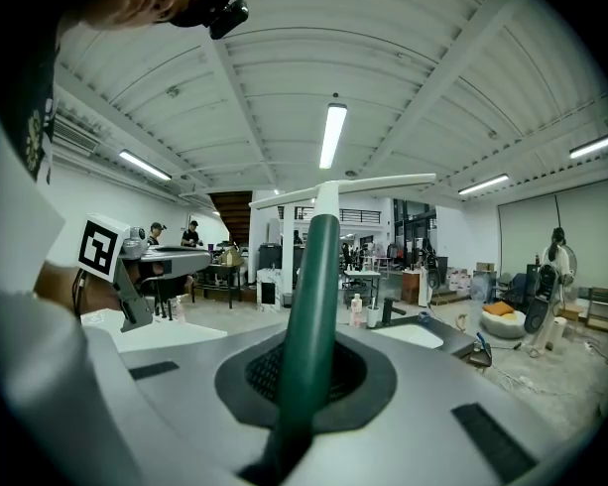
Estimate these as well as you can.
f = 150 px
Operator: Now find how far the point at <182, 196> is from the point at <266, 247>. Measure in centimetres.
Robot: 300.9 cm
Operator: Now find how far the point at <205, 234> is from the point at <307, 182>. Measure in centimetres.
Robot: 452.8 cm
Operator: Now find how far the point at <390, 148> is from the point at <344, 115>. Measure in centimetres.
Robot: 98.9 cm
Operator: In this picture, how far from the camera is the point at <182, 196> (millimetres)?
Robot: 3601 mm
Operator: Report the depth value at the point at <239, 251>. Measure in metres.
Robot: 4.285 m
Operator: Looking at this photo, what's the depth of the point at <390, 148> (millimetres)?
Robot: 1757 mm
